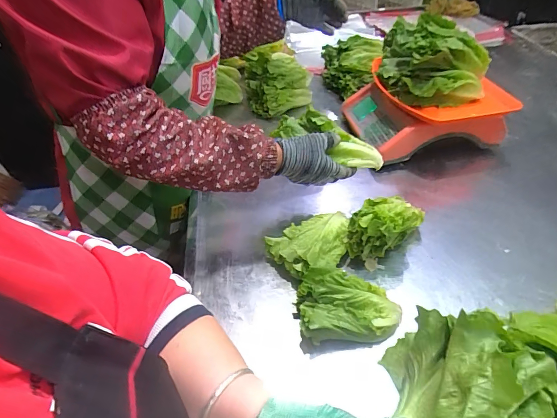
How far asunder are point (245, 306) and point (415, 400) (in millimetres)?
315

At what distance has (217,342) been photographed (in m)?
0.326

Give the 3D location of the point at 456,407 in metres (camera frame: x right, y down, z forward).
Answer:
(0.118, 0.132, 0.234)

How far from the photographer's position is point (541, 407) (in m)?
0.258

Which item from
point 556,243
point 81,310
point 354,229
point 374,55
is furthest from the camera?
point 374,55

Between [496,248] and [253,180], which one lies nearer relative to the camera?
[253,180]

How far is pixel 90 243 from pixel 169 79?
32.2 centimetres

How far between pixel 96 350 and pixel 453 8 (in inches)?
65.56

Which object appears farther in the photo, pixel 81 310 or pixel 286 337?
pixel 286 337

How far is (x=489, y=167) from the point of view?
755 millimetres

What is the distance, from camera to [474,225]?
0.664 meters

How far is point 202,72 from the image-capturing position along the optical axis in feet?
1.879

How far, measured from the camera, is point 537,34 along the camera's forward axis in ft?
5.584

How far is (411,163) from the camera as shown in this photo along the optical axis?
0.785 meters

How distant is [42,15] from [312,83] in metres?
0.718

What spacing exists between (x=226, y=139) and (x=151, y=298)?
24.8cm

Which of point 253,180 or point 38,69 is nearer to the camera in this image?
point 38,69

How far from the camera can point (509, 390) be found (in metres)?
0.222

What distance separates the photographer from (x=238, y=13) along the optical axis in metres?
0.773

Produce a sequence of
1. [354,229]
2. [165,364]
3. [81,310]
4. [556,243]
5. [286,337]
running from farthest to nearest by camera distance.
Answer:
[556,243] → [354,229] → [286,337] → [165,364] → [81,310]

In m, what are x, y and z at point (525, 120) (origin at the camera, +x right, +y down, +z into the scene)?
(0.603, -0.216, 0.863)

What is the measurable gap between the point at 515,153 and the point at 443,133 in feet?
0.682

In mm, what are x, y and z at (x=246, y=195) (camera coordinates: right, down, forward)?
(-67, -29, 731)
